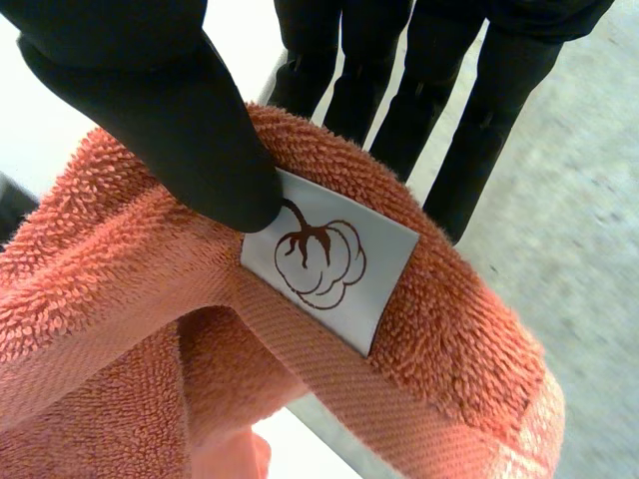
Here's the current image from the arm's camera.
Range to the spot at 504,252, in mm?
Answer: Looks like 637 mm.
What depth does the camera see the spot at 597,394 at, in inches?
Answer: Depth: 21.5 in.
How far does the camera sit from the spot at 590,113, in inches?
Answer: It's roughly 24.2 in from the lens.
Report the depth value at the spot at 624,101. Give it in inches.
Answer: 23.5 in or so.
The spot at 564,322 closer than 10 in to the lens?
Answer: no
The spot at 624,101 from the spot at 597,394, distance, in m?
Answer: That's roughly 0.439 m.
